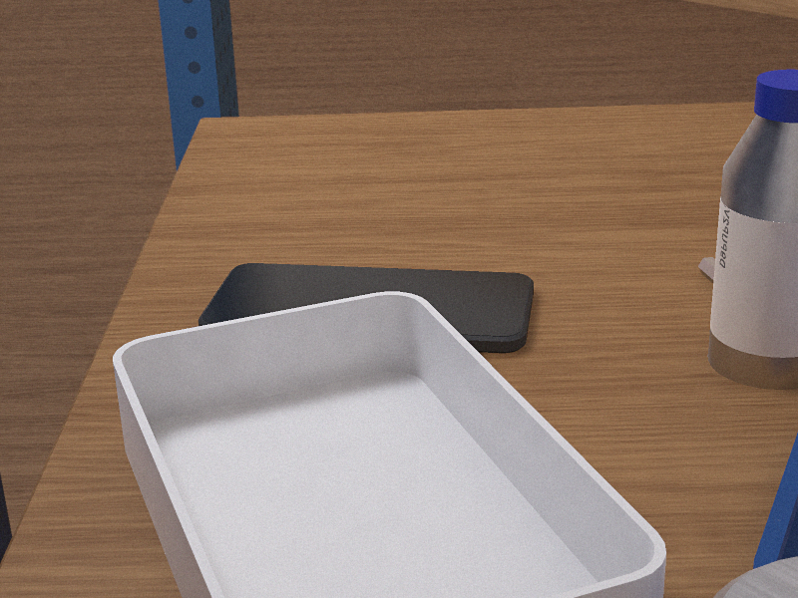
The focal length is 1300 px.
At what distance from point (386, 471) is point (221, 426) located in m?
0.075

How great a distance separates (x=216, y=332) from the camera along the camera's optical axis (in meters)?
0.519

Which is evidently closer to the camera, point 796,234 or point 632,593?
point 632,593

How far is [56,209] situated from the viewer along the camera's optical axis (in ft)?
8.376

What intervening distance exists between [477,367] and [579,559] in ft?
0.286

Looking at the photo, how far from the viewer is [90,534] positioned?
45.9cm

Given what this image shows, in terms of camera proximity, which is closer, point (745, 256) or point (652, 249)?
point (745, 256)

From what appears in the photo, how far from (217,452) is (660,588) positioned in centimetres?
19.3

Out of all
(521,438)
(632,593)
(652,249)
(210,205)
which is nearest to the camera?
(632,593)

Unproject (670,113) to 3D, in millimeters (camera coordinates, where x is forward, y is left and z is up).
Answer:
(887, -185, 127)

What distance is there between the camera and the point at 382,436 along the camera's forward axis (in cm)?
50.8

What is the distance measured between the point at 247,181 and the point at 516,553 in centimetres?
40.5

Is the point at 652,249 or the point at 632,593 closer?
the point at 632,593

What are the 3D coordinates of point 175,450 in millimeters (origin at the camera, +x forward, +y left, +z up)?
(503, 86, -59)

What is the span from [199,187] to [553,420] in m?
0.336

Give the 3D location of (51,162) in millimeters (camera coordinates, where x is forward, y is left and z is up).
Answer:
(2812, 750, 294)

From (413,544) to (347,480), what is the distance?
4.7 cm

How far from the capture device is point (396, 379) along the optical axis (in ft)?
1.804

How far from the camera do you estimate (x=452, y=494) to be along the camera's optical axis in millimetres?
470

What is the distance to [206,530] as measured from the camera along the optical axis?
0.454 meters

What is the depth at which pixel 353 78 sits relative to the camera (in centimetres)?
335.7

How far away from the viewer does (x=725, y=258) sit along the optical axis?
20.94 inches

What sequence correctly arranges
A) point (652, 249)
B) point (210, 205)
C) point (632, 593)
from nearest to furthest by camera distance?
point (632, 593) → point (652, 249) → point (210, 205)
